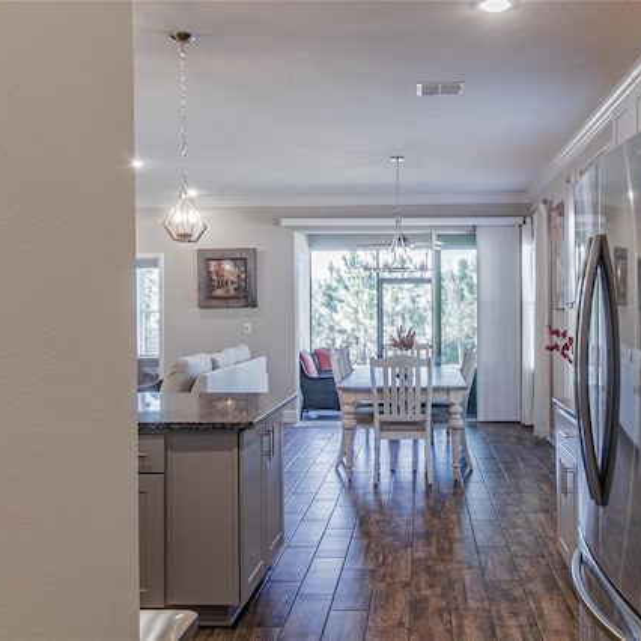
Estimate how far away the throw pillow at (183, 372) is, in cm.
482.8
